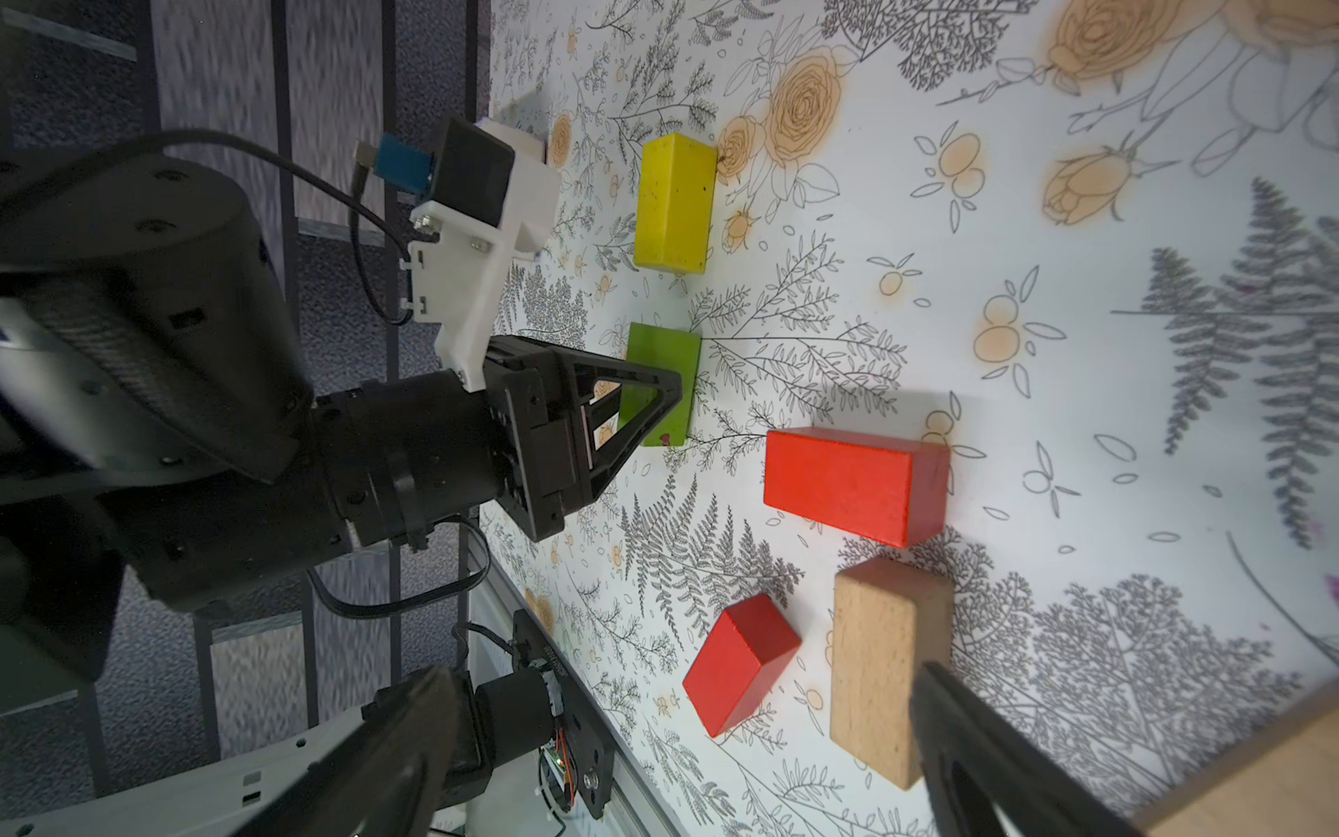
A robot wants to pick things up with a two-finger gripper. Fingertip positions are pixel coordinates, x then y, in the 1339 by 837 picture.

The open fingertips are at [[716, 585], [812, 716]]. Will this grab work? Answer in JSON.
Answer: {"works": true}

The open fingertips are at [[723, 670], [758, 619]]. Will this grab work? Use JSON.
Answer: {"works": false, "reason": "too_narrow"}

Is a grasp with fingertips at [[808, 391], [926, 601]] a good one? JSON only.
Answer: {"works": false, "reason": "blocked"}

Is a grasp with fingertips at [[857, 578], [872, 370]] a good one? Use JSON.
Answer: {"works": false, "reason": "blocked"}

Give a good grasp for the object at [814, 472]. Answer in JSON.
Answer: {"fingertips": [[803, 528], [933, 408]]}

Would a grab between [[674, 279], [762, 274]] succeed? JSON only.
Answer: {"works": false, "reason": "finger_hits_object"}

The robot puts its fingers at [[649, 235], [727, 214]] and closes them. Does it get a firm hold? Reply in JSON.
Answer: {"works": true}

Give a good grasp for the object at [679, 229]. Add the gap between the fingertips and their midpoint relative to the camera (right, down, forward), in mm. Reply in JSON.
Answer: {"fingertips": [[676, 299], [719, 116]], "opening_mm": 87, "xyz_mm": [11, -104, 251]}

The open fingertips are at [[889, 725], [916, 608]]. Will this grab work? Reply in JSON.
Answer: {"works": false, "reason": "too_narrow"}

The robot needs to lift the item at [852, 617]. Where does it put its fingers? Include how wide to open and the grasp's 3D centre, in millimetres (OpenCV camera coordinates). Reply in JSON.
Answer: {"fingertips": [[817, 623], [995, 726]], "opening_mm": 66, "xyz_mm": [81, 85, 175]}

